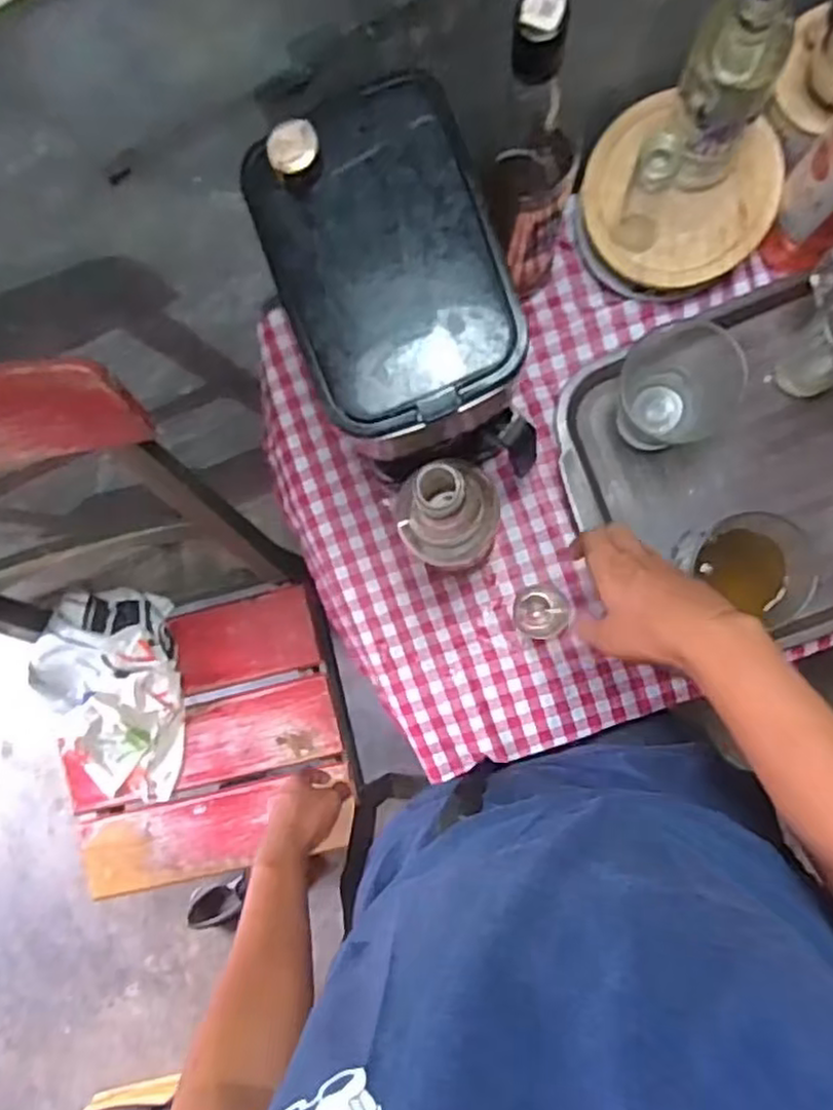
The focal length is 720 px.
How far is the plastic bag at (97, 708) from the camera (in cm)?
98.9
